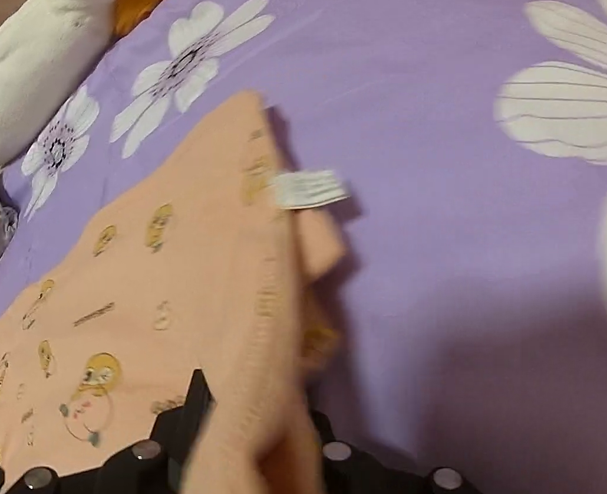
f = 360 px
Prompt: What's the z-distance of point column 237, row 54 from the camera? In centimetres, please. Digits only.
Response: 28.8

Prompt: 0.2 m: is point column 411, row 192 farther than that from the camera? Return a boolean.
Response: false

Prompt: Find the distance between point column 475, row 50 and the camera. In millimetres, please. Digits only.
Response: 147

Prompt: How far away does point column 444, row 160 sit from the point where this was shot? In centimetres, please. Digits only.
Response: 12.6

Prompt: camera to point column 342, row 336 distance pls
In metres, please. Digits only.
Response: 0.112

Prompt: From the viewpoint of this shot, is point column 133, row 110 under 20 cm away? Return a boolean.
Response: false

